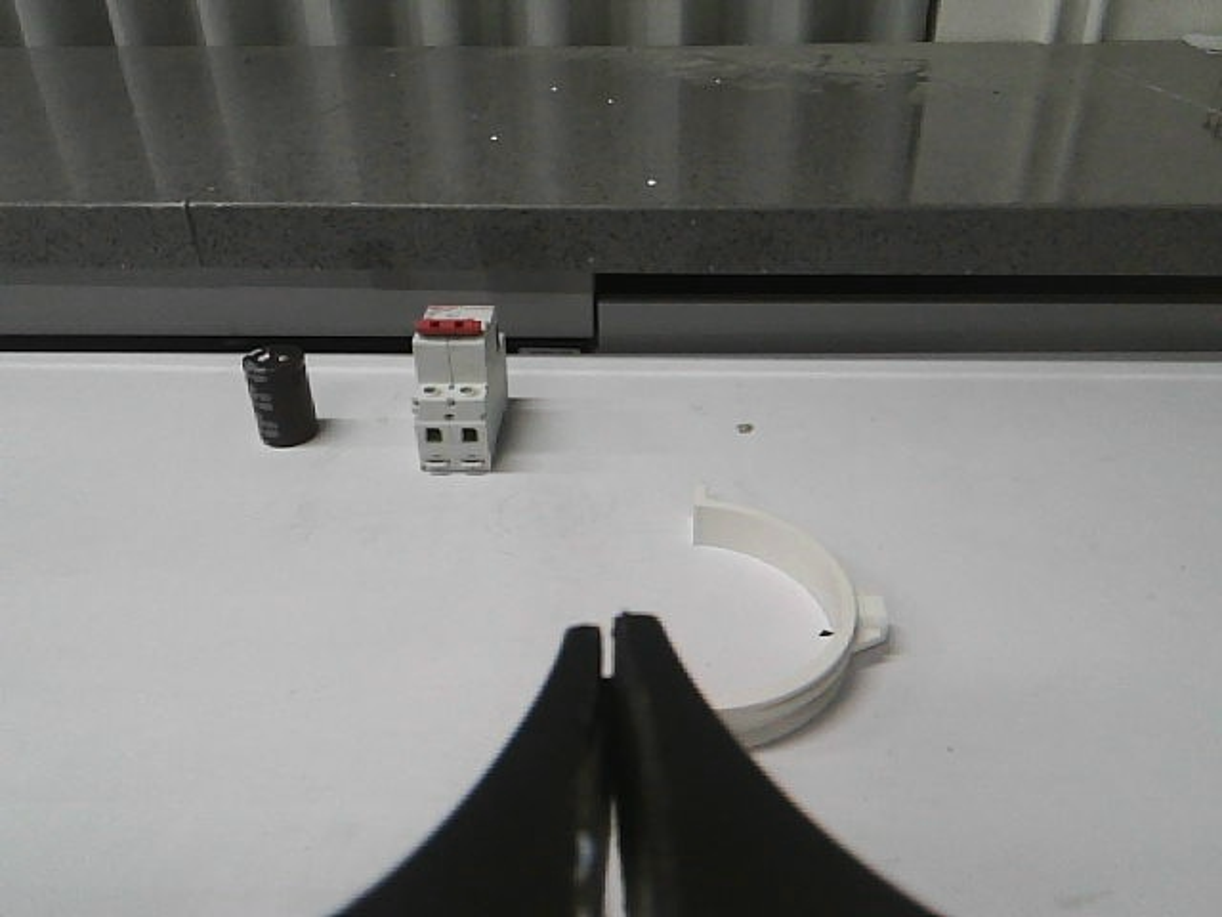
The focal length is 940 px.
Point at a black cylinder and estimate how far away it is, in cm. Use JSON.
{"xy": [277, 383], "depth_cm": 47.6}
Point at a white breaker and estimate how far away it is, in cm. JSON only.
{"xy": [461, 400], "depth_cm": 45.0}
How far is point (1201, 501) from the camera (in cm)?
44.3
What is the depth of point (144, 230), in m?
0.54
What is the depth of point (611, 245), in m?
0.53
